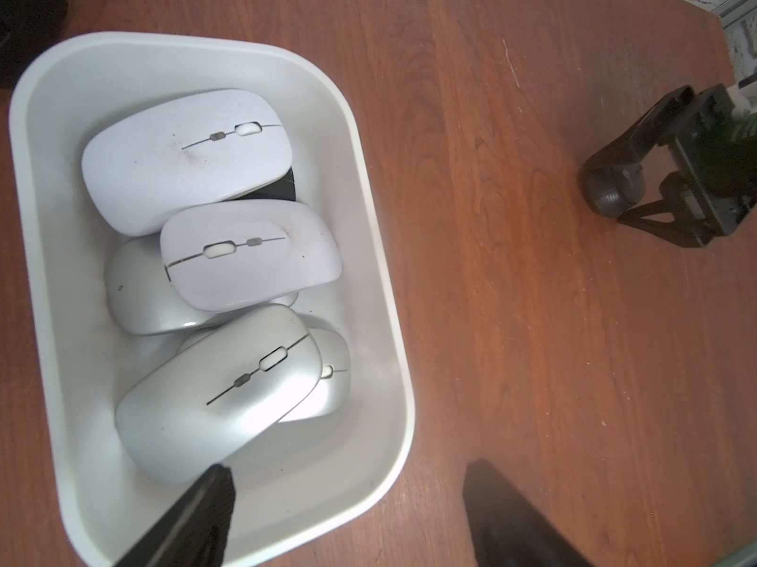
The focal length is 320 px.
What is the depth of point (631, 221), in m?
0.351
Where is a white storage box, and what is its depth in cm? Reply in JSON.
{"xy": [313, 473], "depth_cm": 19.8}
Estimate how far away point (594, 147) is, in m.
0.370
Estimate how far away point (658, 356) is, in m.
0.361
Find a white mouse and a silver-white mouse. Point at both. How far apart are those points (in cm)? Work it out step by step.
White mouse: at (199, 148), depth ≈ 17.2 cm
Silver-white mouse: at (234, 382), depth ≈ 16.9 cm
Offset in the image plane ≈ 12.0 cm
Depth offset = 17.2 − 16.9 = 0.3 cm
Distance = √(offset in the image plane² + depth offset²) = √(12.0² + 0.3²) = 12.0 cm
